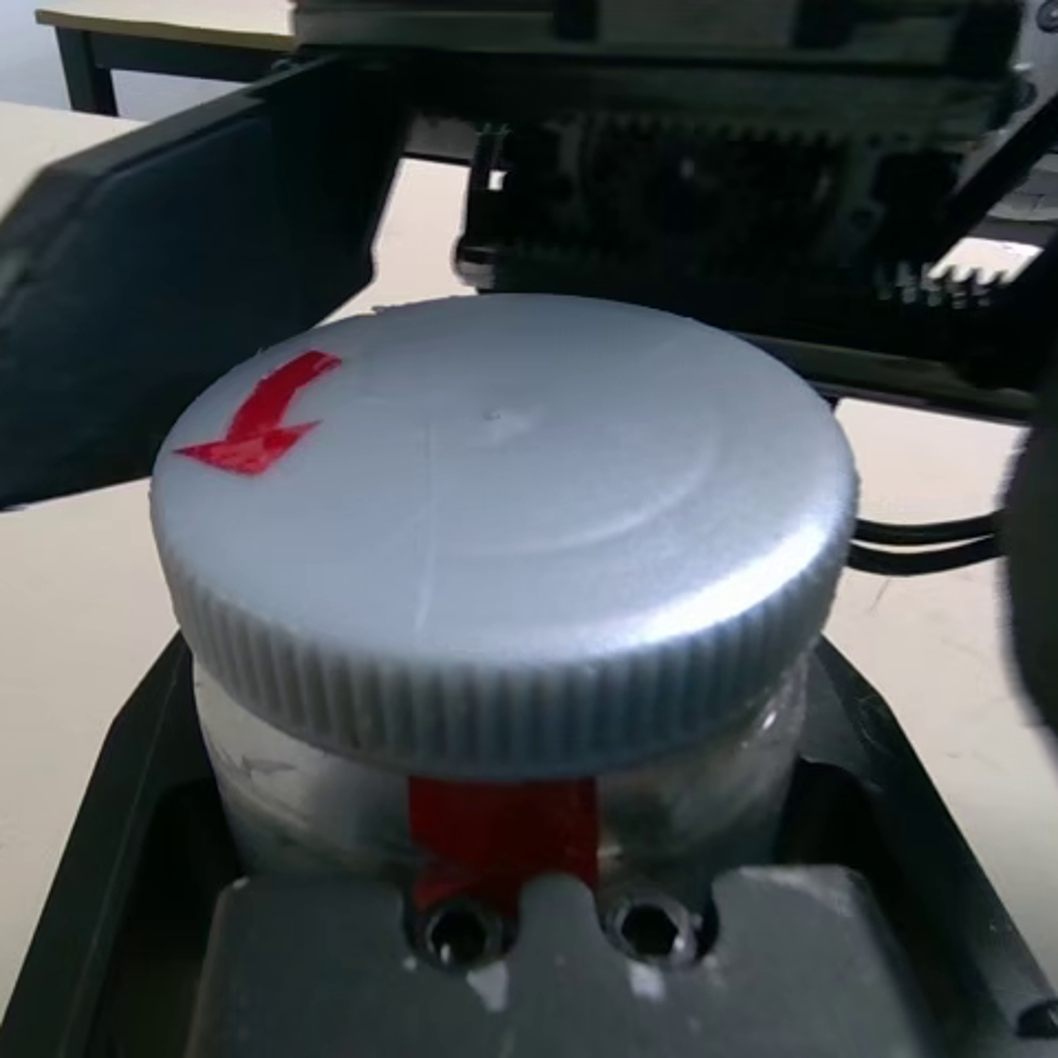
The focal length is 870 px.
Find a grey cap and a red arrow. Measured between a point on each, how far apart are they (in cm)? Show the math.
Grey cap: pixel (508, 534), depth ≈ 6.4 cm
Red arrow: pixel (252, 446), depth ≈ 7.5 cm
Difference in the image plane ≈ 2.2 cm
Depth difference = 7.5 - 6.4 = 1.1 cm
Straight-line distance = √(difference in the image plane² + depth difference²) = √(2.2² + 1.1²) = 2.5 cm
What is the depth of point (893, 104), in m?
0.093
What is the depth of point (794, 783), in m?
0.080
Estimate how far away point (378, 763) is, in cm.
6.1
